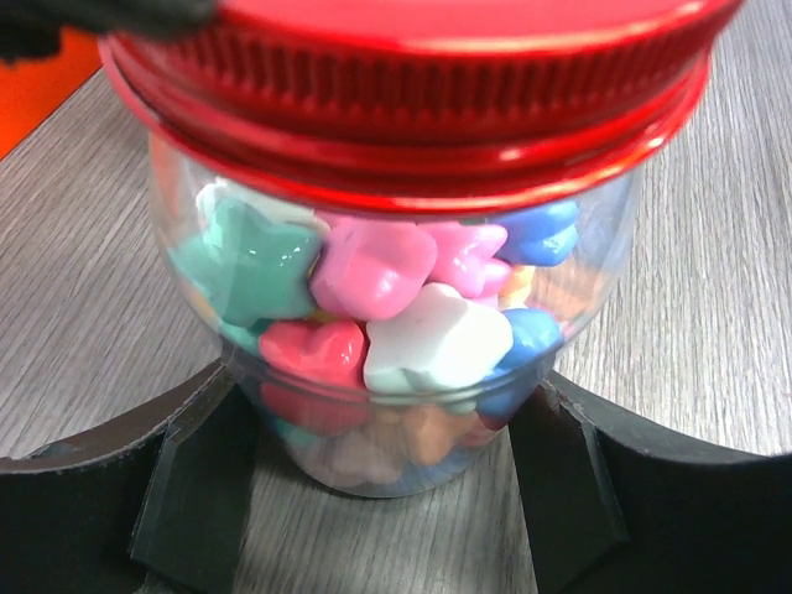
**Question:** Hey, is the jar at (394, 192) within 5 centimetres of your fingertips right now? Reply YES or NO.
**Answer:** NO

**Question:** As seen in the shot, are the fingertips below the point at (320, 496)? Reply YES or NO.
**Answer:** NO

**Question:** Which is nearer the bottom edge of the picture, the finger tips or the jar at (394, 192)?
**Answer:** the finger tips

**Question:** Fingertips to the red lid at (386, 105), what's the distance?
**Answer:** 11.1 centimetres

